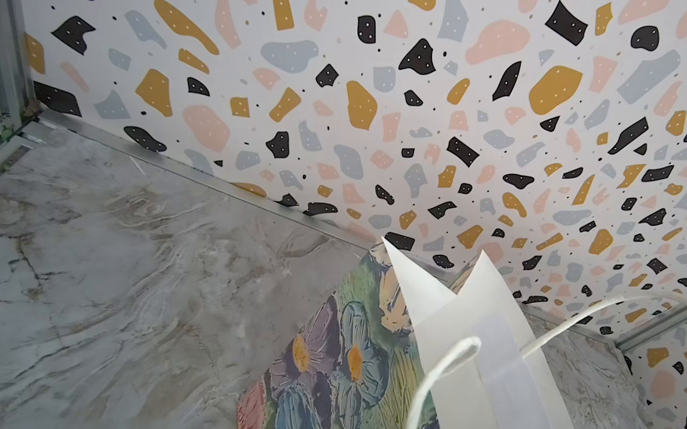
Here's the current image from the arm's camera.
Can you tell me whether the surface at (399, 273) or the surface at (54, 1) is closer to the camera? Going with the surface at (399, 273).
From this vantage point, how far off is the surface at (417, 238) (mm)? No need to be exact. Its depth is about 604 mm.
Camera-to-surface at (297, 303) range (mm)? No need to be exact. It's roughly 464 mm from the lens.
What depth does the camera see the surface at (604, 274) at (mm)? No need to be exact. Depth: 626 mm.
